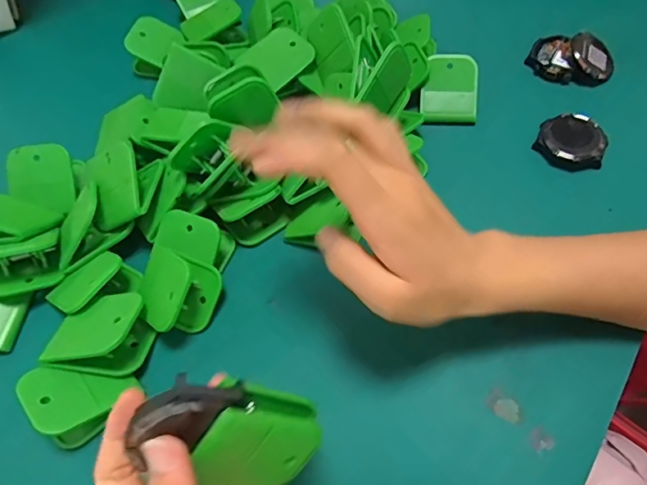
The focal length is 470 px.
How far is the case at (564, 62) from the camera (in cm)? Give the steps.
Opposite edges: (524, 60), (614, 68)
Real span ~ 8.0 cm
Span in the image = sqrt((614 - 524)**2 + (68 - 60)**2) = 90 px
Distance from the camera = focal length * real span / span in the image = 470 * 8.0 / 90 = 41.8 cm
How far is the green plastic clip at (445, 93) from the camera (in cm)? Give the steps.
Opposite edges: (449, 54), (449, 124)
Real span ~ 5.8 cm
Span in the image = 124 - 54 = 70 px
Distance from the camera = focal length * real span / span in the image = 470 * 5.8 / 70 = 38.9 cm
